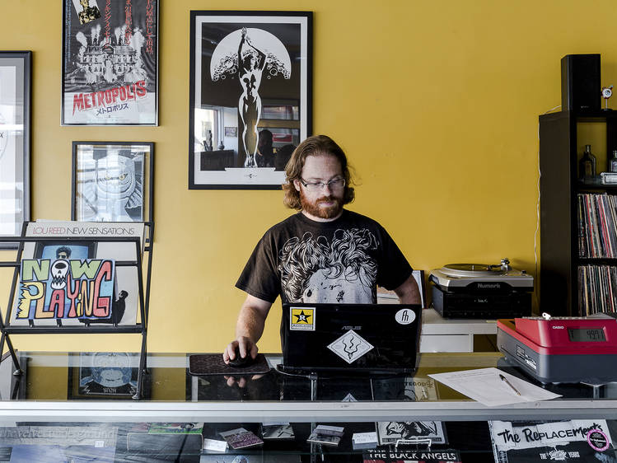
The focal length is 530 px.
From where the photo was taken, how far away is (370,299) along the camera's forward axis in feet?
6.27

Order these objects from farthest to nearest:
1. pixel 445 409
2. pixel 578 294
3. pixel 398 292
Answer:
pixel 578 294, pixel 398 292, pixel 445 409

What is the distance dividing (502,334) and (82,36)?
2818 millimetres

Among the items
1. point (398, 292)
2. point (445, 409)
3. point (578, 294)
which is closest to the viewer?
point (445, 409)

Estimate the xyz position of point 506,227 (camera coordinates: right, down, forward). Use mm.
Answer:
(1183, -22, 3149)

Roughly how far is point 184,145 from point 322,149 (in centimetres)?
136

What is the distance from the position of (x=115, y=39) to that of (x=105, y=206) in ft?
3.18

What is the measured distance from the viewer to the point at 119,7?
307cm

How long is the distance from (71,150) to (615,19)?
10.8ft

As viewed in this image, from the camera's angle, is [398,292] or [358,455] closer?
[358,455]

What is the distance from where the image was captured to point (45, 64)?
3.08 metres

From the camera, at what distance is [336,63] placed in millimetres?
3099

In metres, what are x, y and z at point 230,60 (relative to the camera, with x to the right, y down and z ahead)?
(-0.46, -1.00, 3.09)

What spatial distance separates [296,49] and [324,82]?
0.25 meters

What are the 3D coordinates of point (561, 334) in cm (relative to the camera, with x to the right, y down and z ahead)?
(61, 25, 126)

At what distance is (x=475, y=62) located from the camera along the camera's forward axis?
311 cm

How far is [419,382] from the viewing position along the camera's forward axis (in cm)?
128

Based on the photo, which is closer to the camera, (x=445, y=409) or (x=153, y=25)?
(x=445, y=409)

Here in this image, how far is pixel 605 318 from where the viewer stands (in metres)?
1.31

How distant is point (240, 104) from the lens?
3.09m

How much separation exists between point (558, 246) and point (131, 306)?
2472 mm

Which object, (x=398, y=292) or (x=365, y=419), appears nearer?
(x=365, y=419)

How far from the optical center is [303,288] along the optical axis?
6.23ft
